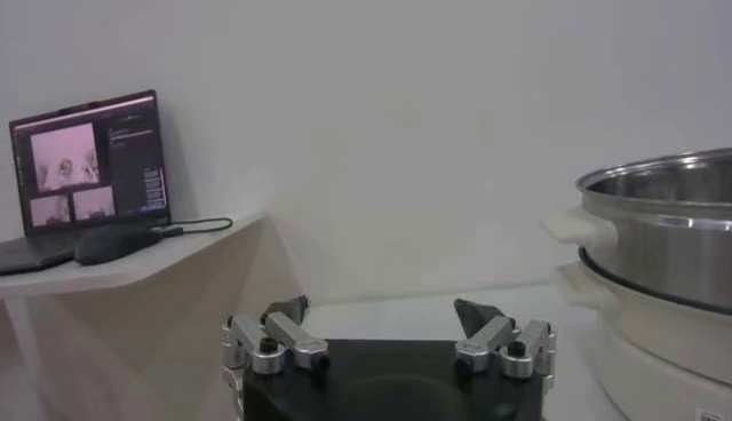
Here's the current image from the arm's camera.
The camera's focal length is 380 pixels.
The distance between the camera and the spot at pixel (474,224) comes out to 26.5 inches.
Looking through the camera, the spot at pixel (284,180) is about 28.6 inches away.
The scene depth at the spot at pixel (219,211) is 30.0 inches.
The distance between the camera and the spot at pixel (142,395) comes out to 34.5 inches.
